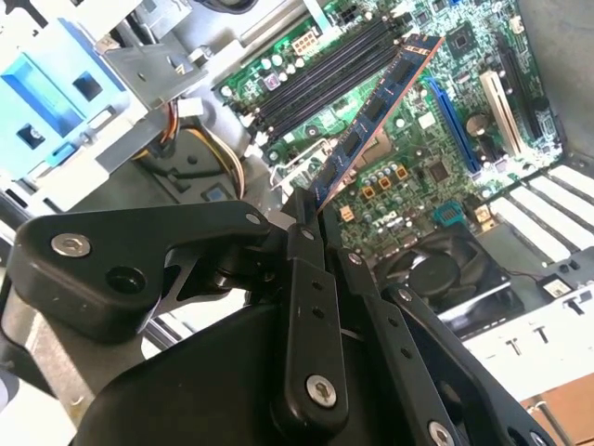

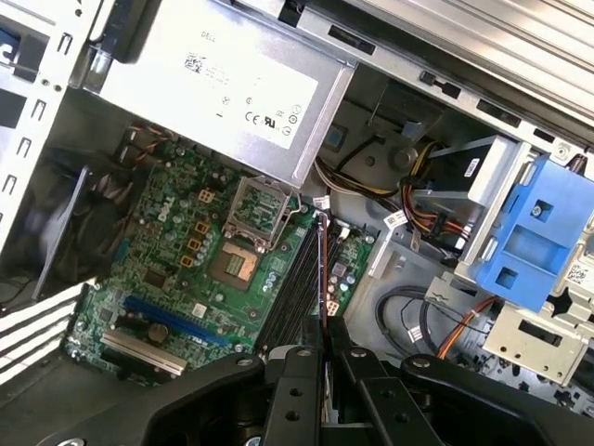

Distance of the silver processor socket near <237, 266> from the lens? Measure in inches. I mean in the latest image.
Roughly 14.4 inches.
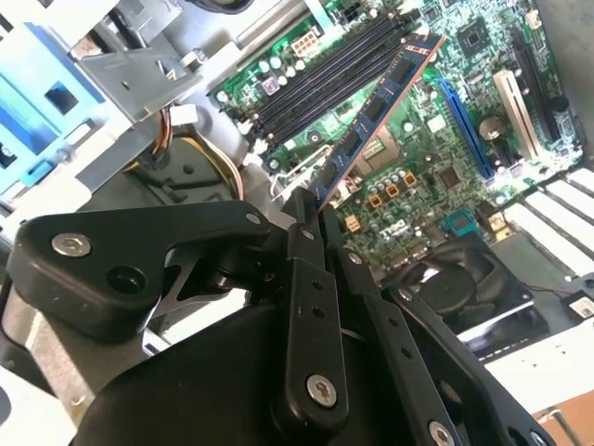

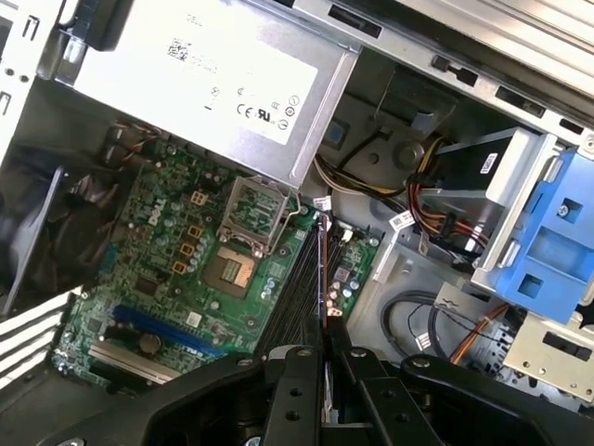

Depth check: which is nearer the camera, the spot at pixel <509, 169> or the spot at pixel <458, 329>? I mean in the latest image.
I'd say the spot at pixel <509, 169>.
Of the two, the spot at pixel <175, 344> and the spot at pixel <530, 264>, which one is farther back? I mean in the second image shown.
Farther: the spot at pixel <175, 344>
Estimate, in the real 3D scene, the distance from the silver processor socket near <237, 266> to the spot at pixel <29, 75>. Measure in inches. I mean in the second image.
They're about 10.2 inches apart.
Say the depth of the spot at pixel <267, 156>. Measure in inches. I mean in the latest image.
Estimated at 7.6 inches.
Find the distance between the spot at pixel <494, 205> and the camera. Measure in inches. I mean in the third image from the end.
Around 8.4 inches.
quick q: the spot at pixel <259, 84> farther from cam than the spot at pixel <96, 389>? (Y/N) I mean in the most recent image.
N
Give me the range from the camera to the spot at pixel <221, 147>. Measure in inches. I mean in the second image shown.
About 8.4 inches from the camera.
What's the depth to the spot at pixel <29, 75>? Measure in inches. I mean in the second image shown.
Maybe 13.0 inches.
